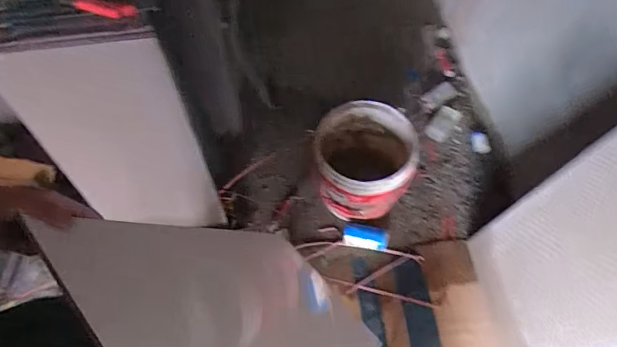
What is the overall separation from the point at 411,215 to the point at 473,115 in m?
0.812

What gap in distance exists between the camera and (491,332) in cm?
133.4

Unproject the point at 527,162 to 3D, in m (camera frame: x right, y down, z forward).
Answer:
(0.890, -0.045, 1.674)

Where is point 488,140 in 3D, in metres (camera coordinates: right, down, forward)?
(0.786, -0.142, 1.794)

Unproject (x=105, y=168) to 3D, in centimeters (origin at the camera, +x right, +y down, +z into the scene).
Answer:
(-56.1, -1.3, 113.8)

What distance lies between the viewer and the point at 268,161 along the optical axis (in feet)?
5.829

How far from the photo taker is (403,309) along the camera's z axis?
4.648 feet

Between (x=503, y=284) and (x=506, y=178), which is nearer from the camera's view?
(x=503, y=284)

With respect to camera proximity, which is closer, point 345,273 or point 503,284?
point 503,284

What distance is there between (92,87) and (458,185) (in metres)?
1.414

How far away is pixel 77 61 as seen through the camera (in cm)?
96.6

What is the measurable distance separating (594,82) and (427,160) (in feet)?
2.609

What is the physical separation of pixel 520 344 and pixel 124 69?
1.357 meters

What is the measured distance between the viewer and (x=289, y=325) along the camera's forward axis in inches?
58.54

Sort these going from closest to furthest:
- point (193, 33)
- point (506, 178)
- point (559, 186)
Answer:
point (559, 186), point (193, 33), point (506, 178)

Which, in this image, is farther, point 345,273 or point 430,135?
point 430,135

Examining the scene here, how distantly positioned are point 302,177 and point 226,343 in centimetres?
72.5

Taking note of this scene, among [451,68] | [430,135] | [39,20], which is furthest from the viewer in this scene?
[451,68]

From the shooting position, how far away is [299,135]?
179.7 cm

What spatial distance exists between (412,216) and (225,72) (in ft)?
2.981

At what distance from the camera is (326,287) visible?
149.3 centimetres

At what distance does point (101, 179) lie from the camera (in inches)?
45.55

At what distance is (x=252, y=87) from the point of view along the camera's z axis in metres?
1.649
